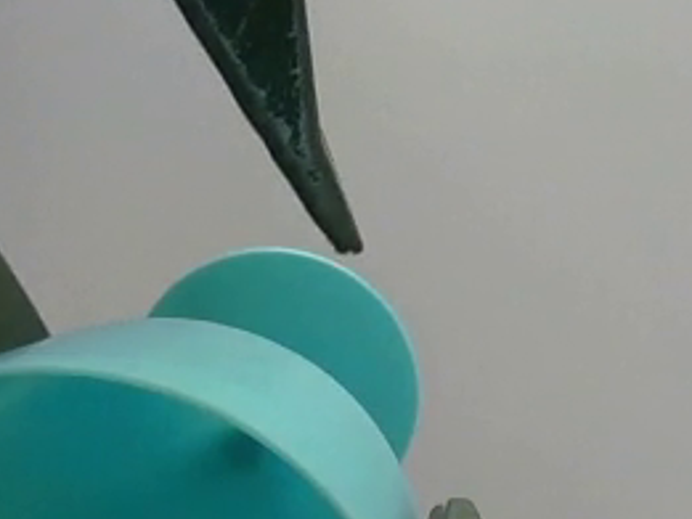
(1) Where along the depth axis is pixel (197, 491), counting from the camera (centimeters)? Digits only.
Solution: 17.8
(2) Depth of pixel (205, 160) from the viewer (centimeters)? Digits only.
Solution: 70.0
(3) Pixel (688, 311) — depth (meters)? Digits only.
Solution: 0.654
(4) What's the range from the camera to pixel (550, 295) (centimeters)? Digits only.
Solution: 66.5
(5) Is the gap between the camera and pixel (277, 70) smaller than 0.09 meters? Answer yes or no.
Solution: No
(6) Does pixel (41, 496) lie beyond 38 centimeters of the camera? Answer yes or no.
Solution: No
